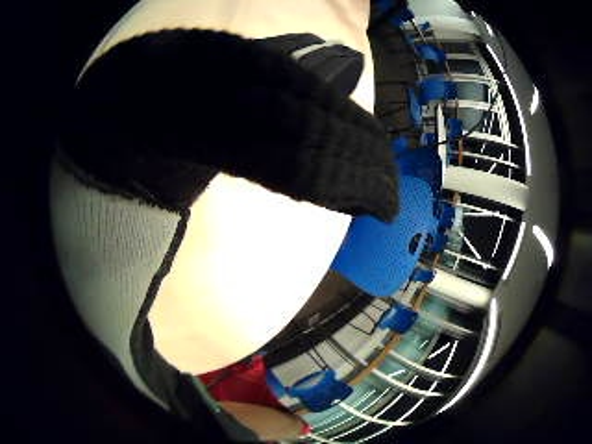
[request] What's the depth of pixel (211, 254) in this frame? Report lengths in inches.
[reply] About 4.1 in.
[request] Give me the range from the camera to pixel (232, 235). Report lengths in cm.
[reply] About 11.1 cm.
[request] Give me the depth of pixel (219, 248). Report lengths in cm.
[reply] About 10.7 cm.
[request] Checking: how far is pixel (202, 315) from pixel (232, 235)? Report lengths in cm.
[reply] About 10.4 cm.
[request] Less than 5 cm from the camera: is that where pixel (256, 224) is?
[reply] No.
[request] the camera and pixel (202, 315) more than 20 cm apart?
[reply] No.
